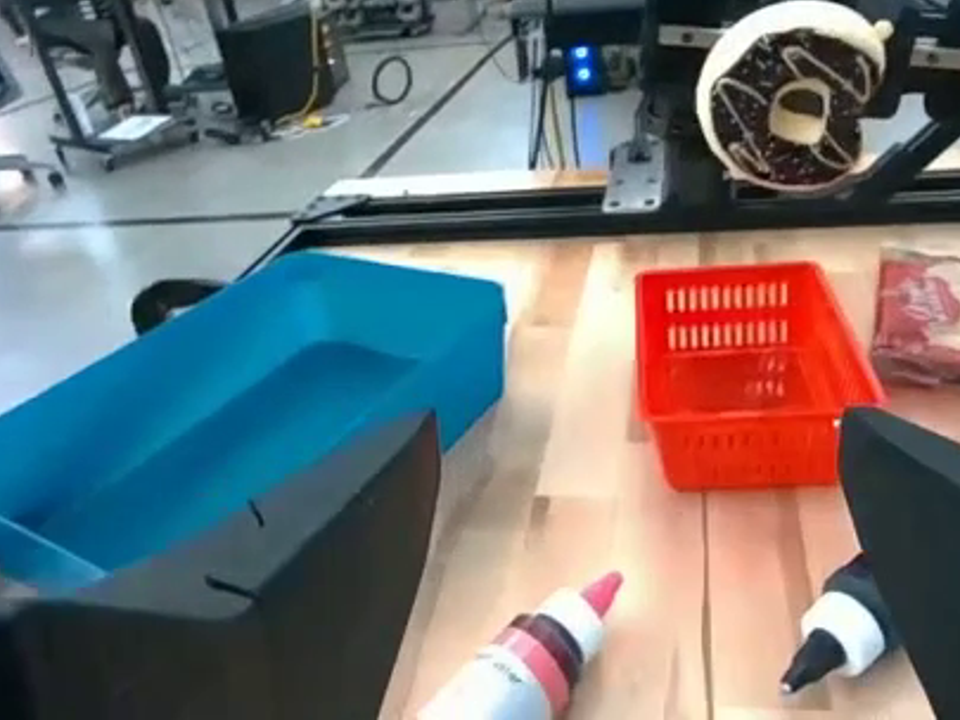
### Which of the gripper's sides, right or left, faces the nozzle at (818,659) from the wrist camera's view?
(A) right
(B) left
(A) right

### In the camera's view, which direction should the gripper travel to reach the nozzle, right or left?
(A) right
(B) left
(A) right

### Using clock directions with 12 straight ahead, is the red basket at (754,368) nearer 9 o'clock or 3 o'clock for someone behind the camera facing the same way?
(A) 9 o'clock
(B) 3 o'clock
(B) 3 o'clock

